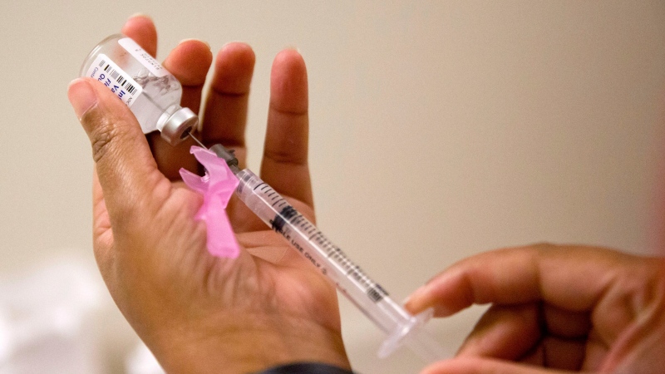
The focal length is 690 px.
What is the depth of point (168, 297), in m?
0.213
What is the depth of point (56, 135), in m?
0.318
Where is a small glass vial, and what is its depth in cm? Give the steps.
Position in the image: (141, 86)
Endpoints: (98, 44), (189, 133)
Apparent size = sqrt((189 - 98)^2 + (133 - 44)^2) = 127 px
Real size ≈ 4.3 cm
Depth = focal length * real size / apparent size = 690 * 4.3 / 127 = 23.4 cm
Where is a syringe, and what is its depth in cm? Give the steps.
Position in the image: (334, 263)
Endpoints: (192, 136), (439, 358)
Apparent size = sqrt((439 - 192)^2 + (358 - 136)^2) = 332 px
Real size ≈ 10.3 cm
Depth = focal length * real size / apparent size = 690 * 10.3 / 332 = 21.4 cm
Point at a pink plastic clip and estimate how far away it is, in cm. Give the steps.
Position in the image: (214, 201)
Endpoints: (204, 148), (226, 257)
Apparent size = sqrt((226 - 204)^2 + (257 - 148)^2) = 111 px
Real size ≈ 3.7 cm
Depth = focal length * real size / apparent size = 690 * 3.7 / 111 = 23.0 cm
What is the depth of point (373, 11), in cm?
31.5
